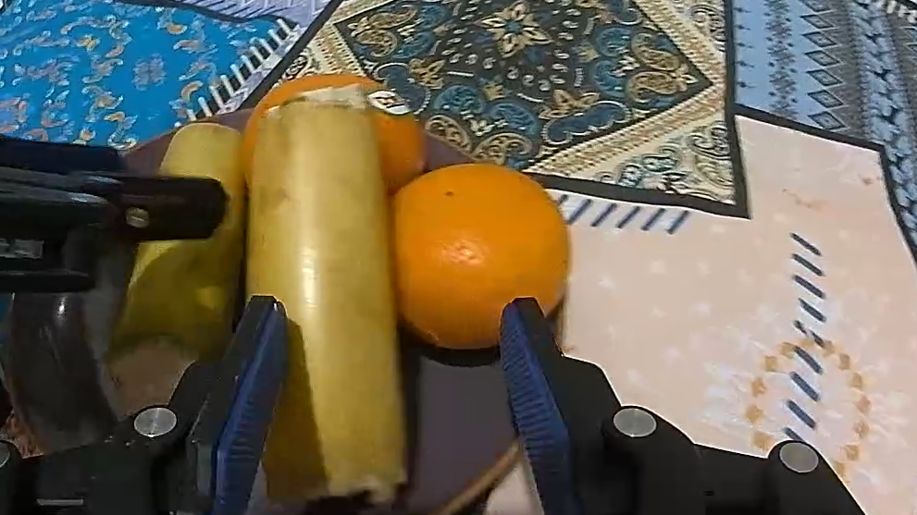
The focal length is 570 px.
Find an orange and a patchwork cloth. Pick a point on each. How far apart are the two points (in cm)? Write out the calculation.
Orange: at (480, 237), depth ≈ 15.8 cm
Patchwork cloth: at (655, 24), depth ≈ 28.2 cm
Gap across the image ≈ 15.7 cm
Depth gap = 28.2 − 15.8 = 12.4 cm
Total distance = √(gap across the image² + depth gap²) = √(15.7² + 12.4²) = 20.0 cm
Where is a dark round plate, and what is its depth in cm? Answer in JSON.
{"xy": [460, 429], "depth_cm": 15.2}
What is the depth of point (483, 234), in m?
0.158
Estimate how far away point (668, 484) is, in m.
0.061
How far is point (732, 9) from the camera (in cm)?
27.9
